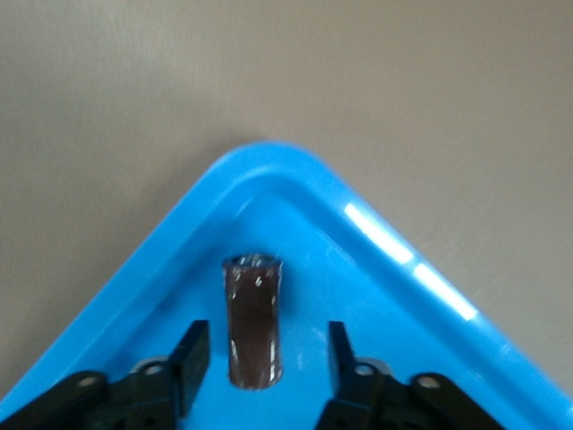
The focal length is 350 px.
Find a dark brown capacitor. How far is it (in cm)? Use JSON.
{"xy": [252, 321], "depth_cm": 15.0}
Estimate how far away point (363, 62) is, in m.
0.180
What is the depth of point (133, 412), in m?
0.089
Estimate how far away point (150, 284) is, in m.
0.151
